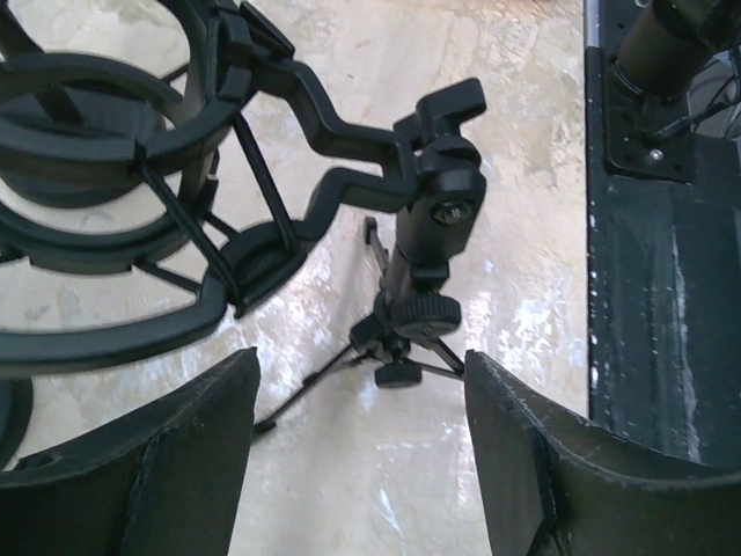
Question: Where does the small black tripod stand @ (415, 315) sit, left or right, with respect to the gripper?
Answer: right

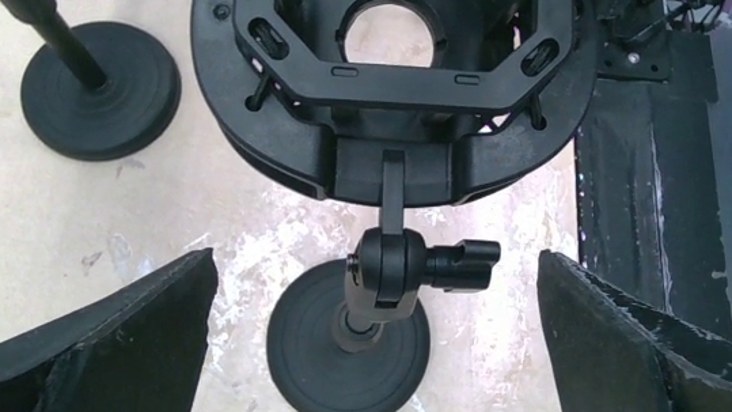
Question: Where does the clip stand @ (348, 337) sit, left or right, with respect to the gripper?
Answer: left

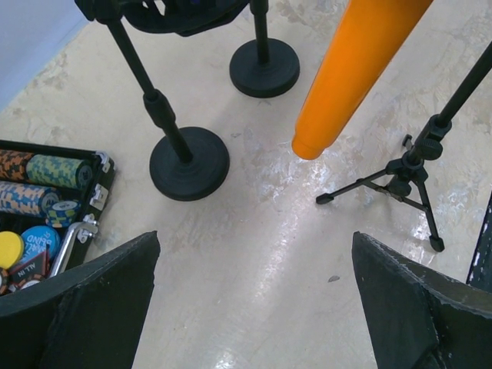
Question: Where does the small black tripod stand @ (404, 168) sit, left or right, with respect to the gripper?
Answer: right

